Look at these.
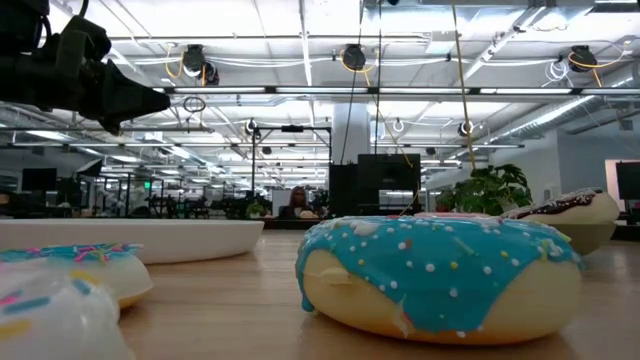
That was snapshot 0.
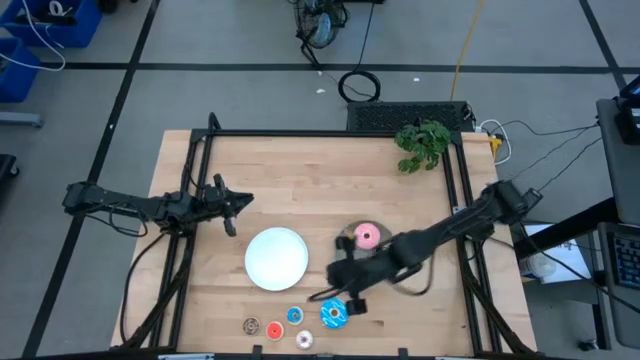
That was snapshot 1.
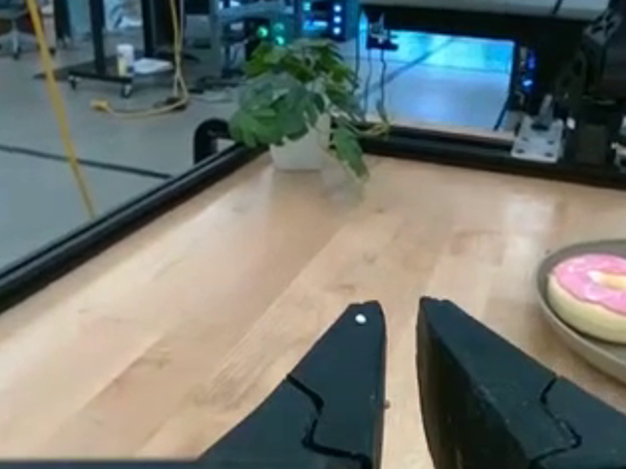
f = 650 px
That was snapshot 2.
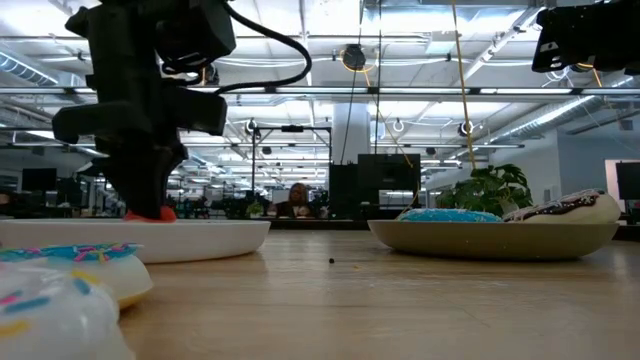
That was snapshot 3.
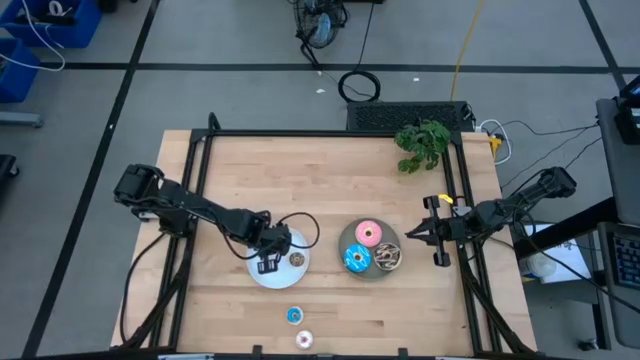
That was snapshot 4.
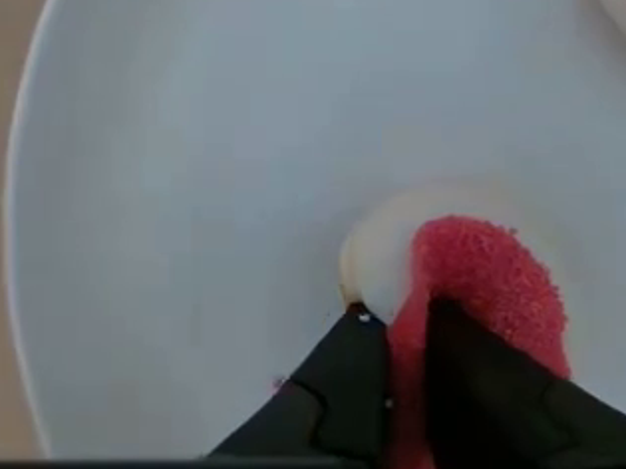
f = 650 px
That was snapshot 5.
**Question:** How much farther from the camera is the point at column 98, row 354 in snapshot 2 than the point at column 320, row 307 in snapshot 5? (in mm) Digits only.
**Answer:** 289

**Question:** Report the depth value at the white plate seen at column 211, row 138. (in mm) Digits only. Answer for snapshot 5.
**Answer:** 110

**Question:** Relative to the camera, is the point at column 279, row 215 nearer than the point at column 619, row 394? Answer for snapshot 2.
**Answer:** no

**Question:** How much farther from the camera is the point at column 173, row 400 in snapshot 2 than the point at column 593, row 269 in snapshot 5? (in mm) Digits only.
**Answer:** 256

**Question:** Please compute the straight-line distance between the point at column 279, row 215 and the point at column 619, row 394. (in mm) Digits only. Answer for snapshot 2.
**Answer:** 332

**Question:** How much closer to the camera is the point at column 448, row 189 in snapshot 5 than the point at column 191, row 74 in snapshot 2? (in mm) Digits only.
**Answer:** 4311

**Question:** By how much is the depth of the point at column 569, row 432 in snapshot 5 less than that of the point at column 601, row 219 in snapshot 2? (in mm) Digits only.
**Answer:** 550

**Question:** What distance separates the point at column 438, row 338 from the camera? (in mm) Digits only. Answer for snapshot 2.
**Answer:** 89

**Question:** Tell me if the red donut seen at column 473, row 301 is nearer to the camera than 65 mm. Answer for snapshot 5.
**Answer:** no

